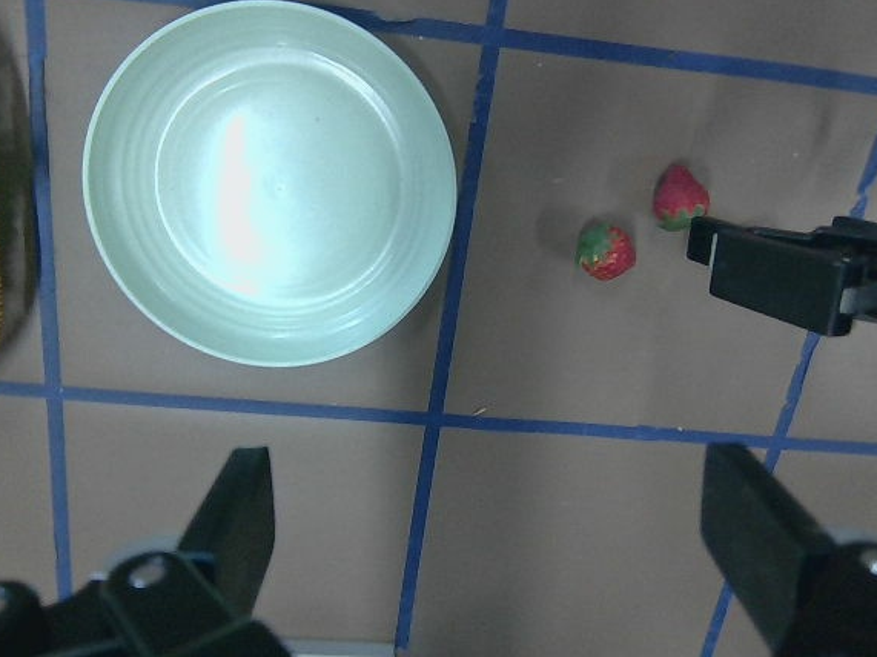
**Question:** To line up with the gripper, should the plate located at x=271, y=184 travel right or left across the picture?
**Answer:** right

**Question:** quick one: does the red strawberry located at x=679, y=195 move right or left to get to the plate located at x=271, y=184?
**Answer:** left

